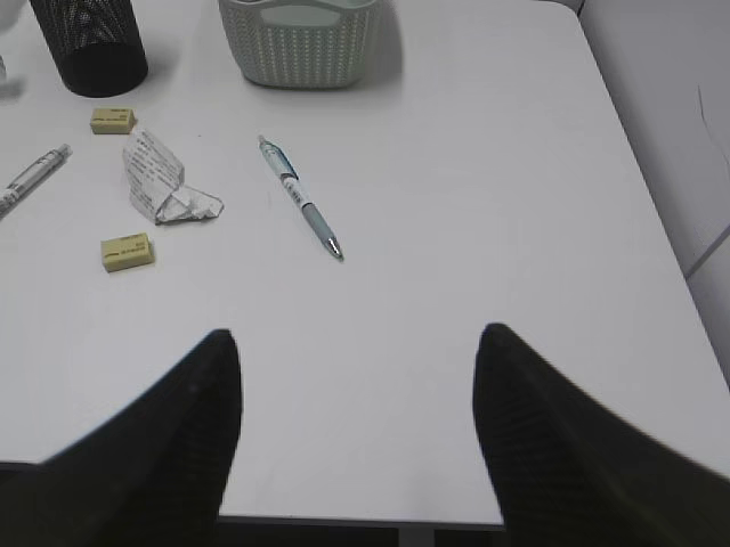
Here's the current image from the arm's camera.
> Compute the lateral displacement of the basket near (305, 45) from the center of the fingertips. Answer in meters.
Something like 0.041 meters to the left.
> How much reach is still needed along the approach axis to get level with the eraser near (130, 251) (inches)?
Close to 10.6 inches.
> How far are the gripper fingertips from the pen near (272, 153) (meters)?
About 0.383 meters straight-line.
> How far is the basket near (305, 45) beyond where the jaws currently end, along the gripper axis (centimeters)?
42.5 centimeters ahead.
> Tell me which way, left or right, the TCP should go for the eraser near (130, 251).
Going by the photo, left.
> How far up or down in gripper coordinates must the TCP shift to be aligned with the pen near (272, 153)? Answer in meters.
Move the gripper 0.048 meters down.
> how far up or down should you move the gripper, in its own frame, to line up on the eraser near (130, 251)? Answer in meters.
It's 0.091 meters down.
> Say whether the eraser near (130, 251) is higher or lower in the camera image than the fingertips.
The eraser near (130, 251) is higher in the camera image.
